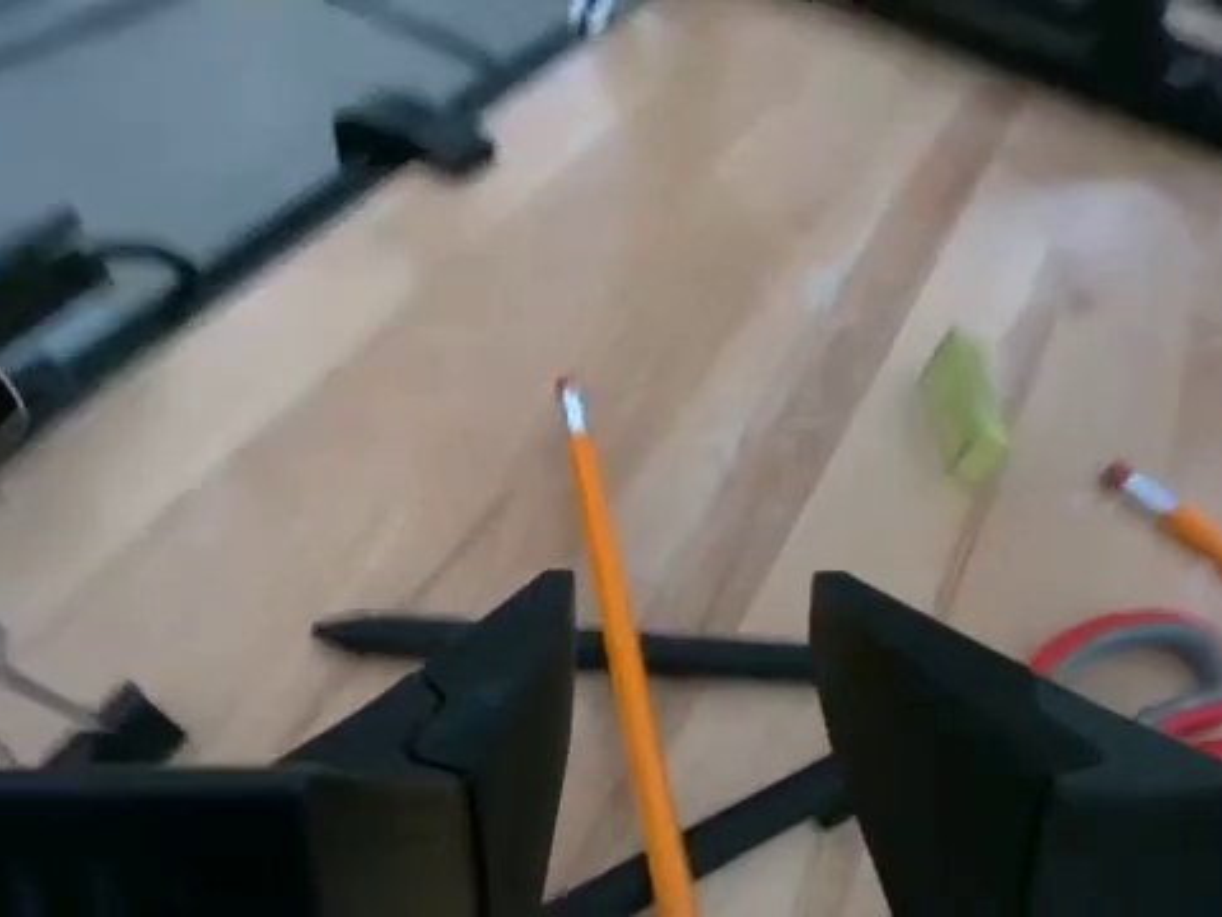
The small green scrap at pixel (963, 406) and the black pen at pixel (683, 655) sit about 4.7 inches from each other.
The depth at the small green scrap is 9.7 inches.
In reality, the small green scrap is 0.9 inches wide.
